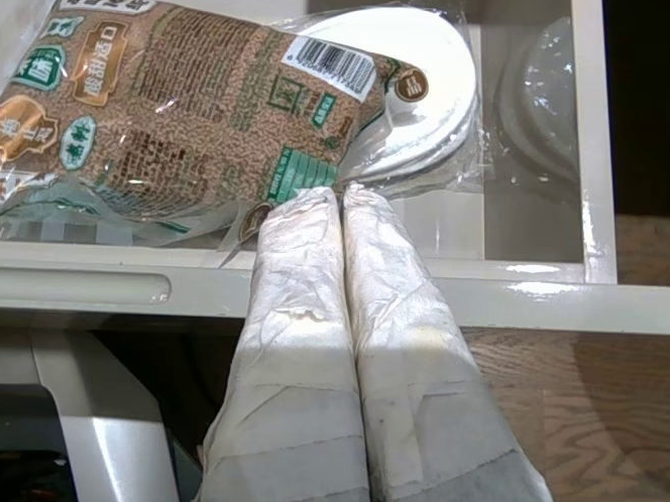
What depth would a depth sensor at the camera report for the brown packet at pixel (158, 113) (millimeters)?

372 mm

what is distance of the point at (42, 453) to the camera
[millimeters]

552 mm

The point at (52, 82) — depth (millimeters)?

382 mm

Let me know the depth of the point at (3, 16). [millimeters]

459 mm

